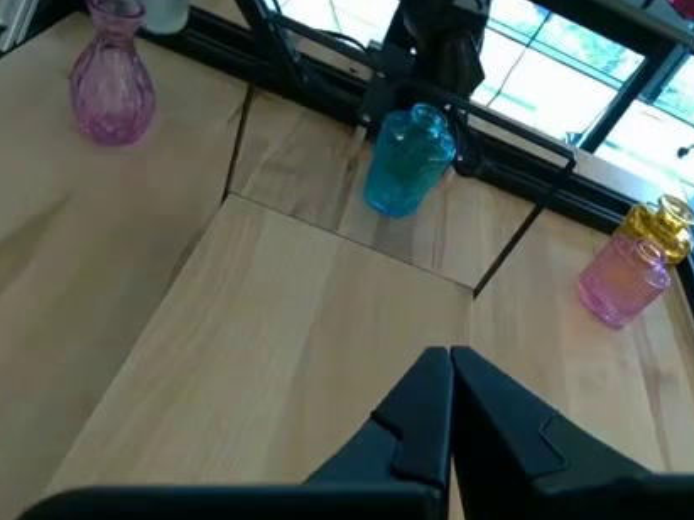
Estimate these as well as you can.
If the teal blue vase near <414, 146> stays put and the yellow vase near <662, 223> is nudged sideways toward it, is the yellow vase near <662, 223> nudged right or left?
left
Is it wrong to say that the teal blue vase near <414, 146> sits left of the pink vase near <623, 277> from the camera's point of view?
no
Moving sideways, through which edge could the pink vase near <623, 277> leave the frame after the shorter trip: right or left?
right
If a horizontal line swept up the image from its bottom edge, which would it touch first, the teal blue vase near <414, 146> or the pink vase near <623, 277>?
the pink vase
